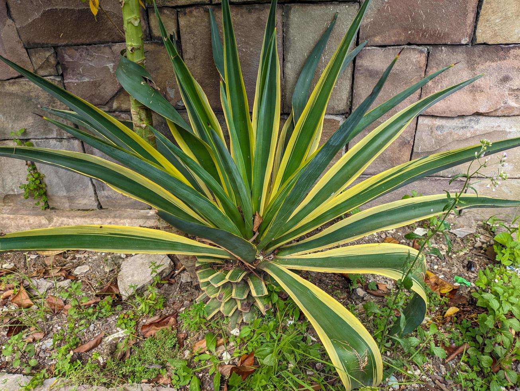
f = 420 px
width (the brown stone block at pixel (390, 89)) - 18.1 centimetres
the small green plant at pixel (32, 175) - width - 8.1 centimetres
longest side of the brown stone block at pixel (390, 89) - 33.5 centimetres
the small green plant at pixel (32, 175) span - 27.0 centimetres
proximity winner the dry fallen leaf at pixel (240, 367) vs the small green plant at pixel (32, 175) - the dry fallen leaf
